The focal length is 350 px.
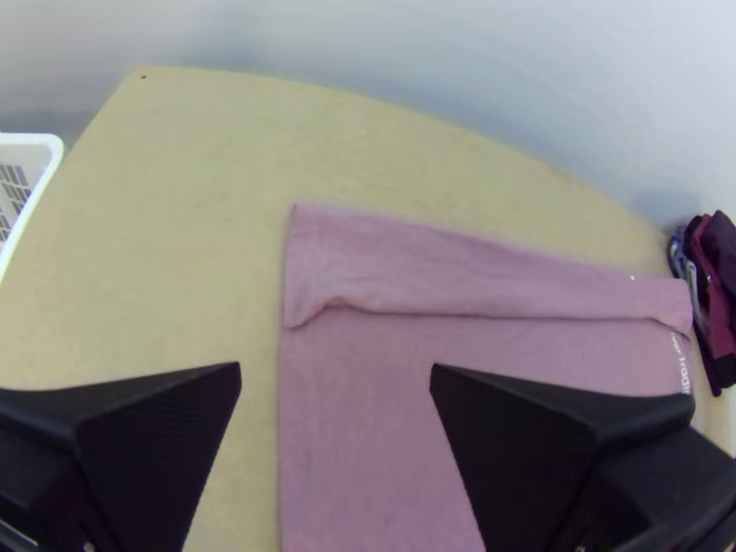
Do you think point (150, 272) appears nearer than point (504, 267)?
Yes

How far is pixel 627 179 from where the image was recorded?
1.715 feet

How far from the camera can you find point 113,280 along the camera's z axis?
0.21m

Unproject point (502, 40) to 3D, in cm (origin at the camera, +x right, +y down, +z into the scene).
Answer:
(17.6, -29.4, 34.7)

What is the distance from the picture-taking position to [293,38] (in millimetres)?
357

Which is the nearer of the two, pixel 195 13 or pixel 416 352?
pixel 416 352

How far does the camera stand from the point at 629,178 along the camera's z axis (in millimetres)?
519

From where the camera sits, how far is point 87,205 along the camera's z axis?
0.23 metres

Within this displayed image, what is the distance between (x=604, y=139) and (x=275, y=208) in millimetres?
533

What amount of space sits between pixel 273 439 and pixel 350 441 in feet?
0.17

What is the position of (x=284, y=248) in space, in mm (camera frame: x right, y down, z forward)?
(-64, -21, 267)

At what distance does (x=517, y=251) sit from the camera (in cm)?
34.2

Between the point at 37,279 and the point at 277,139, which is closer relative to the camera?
the point at 37,279

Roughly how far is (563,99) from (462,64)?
0.17m

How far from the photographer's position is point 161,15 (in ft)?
0.97

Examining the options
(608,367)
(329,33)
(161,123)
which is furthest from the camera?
(329,33)

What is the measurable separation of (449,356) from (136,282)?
245mm

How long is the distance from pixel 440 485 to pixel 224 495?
0.15 metres

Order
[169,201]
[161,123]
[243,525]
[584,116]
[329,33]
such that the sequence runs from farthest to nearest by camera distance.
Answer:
[584,116], [329,33], [161,123], [169,201], [243,525]

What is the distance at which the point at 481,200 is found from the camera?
36.3 cm

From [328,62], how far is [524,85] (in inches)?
10.53

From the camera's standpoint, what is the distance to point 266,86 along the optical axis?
1.157ft

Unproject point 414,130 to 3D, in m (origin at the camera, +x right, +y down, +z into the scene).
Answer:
(0.057, -0.169, 0.385)
